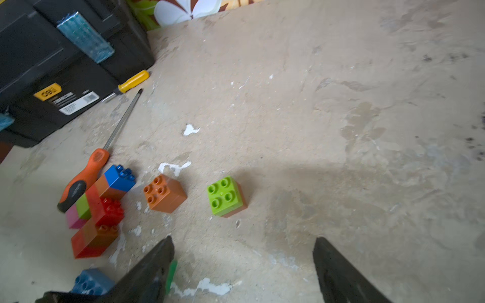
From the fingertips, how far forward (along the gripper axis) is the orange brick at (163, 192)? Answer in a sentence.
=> The remaining forward travel before the fingers are even with the orange brick at (163, 192) is 0.10 metres.
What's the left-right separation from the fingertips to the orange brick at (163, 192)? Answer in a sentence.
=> Lining my fingers up with the orange brick at (163, 192) takes a sideways move of 0.10 metres to the left.
